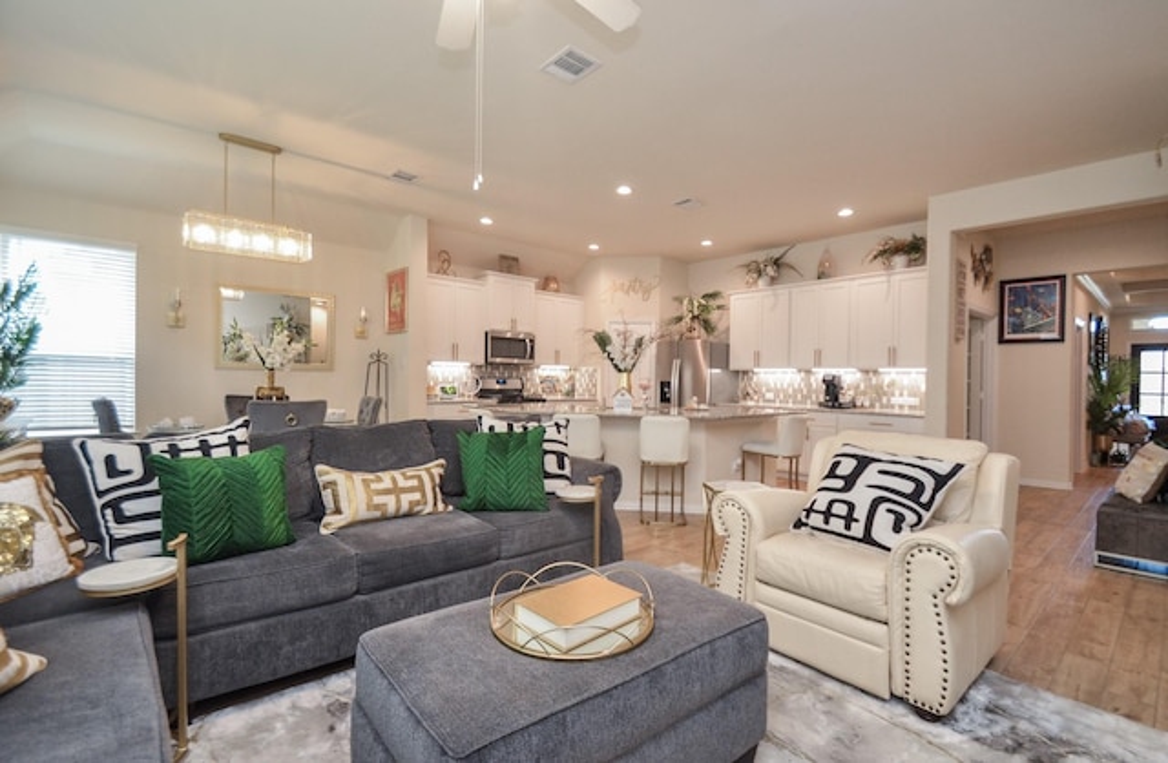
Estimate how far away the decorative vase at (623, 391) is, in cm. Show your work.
Edge pixels: (625, 371), (623, 413)
True size ≈ 36.7 cm
Apparent size = √((625 - 623)² + (413 - 371)²) = 42 px
Focal length ≈ 550 px
Depth = focal length × true size / apparent size = 550 × 36.7 / 42 = 480.6 cm
